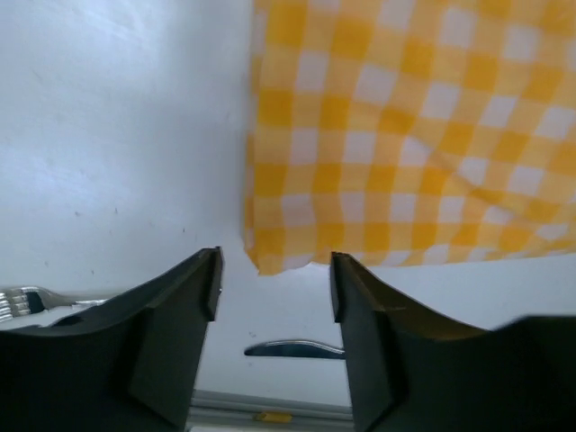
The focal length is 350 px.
Need depth of the spot at pixel x=221, y=239 from the camera. Round it.
0.29m
So how far away from us is the spot at pixel x=398, y=112 in this picture? Round it.
0.27m
Estimate the distance that separates the spot at pixel x=247, y=419 and the spot at pixel x=396, y=360. Round it.
0.40m
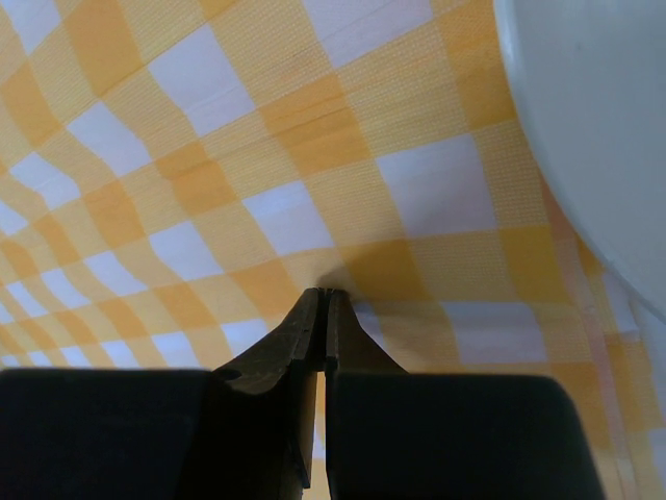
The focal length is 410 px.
Need depth of the spot at pixel x=172, y=42 from the camera. Round it.
0.11m
So how far away from us is the spot at pixel x=77, y=59 in this picture? Round it.
0.13m
Estimate the distance that separates the spot at pixel x=172, y=42 and the spot at pixel x=381, y=232. Round it.
0.08m
